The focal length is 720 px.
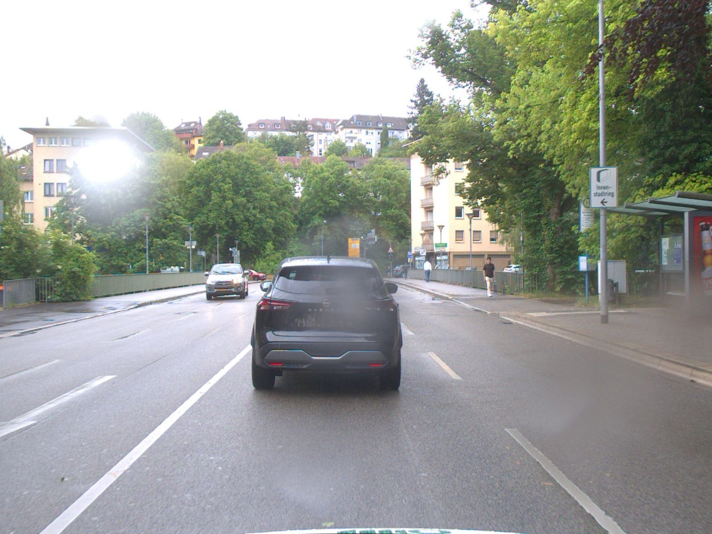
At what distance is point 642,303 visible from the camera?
21.7 metres

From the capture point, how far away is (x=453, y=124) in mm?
30708

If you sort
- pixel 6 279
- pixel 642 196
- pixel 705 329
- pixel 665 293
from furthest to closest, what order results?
pixel 6 279 > pixel 642 196 > pixel 665 293 > pixel 705 329

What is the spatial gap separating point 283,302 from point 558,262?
80.8 feet

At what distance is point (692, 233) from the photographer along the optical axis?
1628 centimetres

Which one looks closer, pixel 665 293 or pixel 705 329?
pixel 705 329

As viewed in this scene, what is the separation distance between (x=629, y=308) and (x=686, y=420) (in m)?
13.8

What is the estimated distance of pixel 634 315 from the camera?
17.8m

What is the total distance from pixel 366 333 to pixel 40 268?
2491 cm

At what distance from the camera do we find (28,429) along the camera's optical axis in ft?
22.9

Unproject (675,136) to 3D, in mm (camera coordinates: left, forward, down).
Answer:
(-9429, 21181, -3657)

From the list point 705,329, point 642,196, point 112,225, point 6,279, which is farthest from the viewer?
point 112,225

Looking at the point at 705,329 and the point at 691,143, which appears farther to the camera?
the point at 691,143

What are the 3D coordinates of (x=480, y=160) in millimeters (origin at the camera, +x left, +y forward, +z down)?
(-5548, 32048, -4542)

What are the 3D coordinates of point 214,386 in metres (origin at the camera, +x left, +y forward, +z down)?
(1.79, 9.11, 1.44)

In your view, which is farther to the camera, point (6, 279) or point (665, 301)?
point (6, 279)

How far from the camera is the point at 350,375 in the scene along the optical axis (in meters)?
7.98

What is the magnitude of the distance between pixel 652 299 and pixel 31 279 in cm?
2326

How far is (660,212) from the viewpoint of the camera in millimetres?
20748

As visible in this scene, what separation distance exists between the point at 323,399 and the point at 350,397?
33cm

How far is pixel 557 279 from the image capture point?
30.8m

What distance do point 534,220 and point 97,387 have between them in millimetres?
24785

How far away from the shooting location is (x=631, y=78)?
9730 mm
